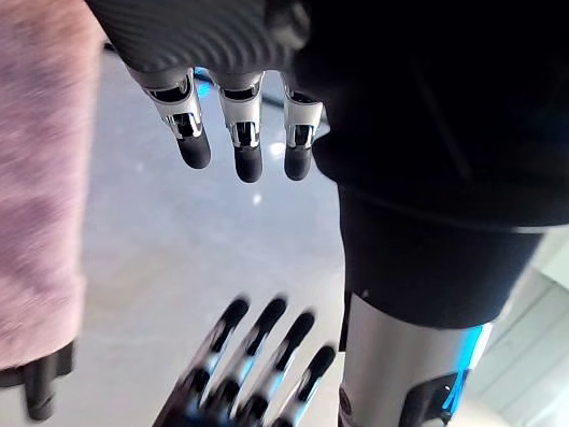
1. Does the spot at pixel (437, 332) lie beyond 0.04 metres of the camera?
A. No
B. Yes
B.
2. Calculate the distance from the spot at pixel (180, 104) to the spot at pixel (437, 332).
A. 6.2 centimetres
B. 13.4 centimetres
B.
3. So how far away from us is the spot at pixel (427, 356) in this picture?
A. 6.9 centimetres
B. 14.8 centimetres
A.
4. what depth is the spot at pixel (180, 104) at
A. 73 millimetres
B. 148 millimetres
B.
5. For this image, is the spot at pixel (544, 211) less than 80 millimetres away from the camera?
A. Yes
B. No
A.
